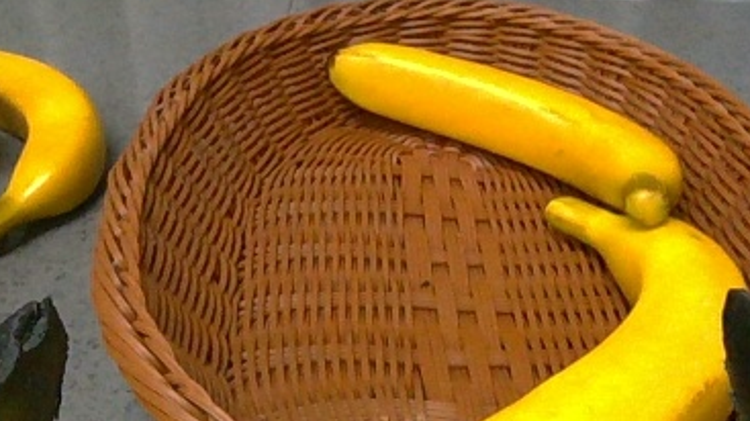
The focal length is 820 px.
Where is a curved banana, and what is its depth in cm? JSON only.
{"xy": [487, 107], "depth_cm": 38.0}
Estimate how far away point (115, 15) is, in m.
0.601
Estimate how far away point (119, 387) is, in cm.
29.1
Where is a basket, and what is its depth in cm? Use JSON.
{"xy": [332, 283], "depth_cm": 32.4}
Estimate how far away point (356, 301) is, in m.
0.316
